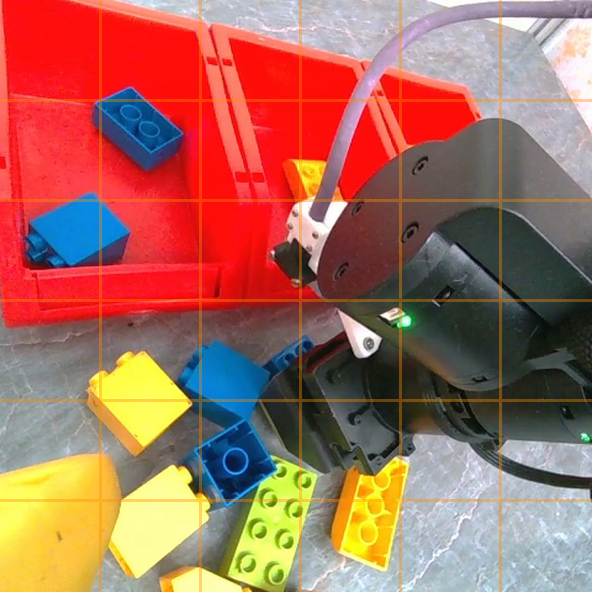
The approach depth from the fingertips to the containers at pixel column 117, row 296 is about 6 inches.
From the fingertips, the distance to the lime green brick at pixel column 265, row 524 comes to 7 inches.
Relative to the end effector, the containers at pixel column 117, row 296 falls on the left.
